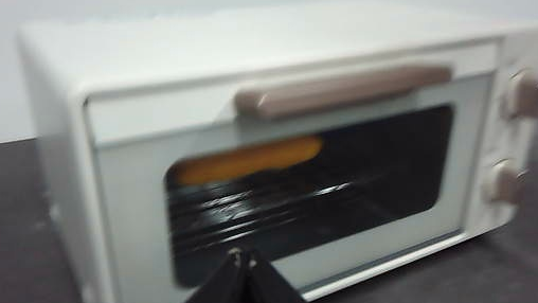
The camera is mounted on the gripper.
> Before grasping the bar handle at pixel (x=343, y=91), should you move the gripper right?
yes
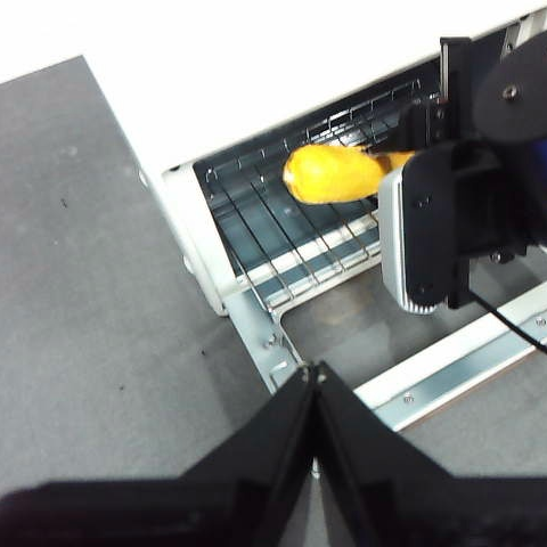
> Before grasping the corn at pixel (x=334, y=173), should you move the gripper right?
yes
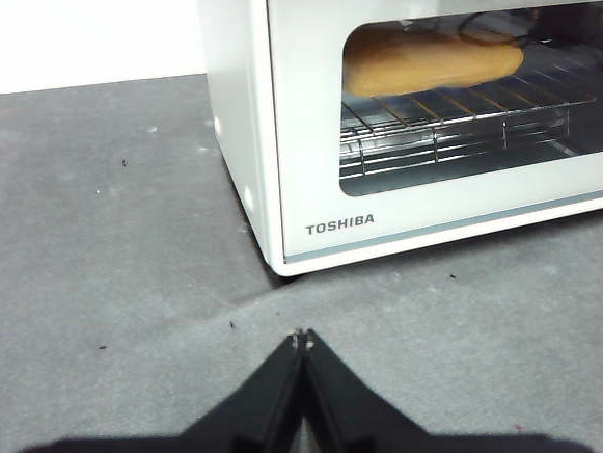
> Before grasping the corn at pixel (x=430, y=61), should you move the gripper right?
yes
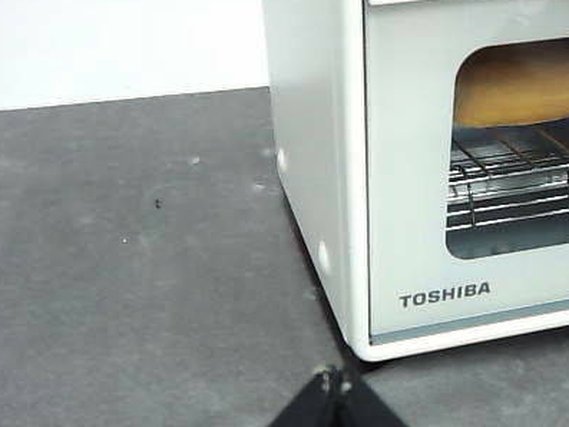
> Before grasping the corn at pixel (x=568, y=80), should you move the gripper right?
yes
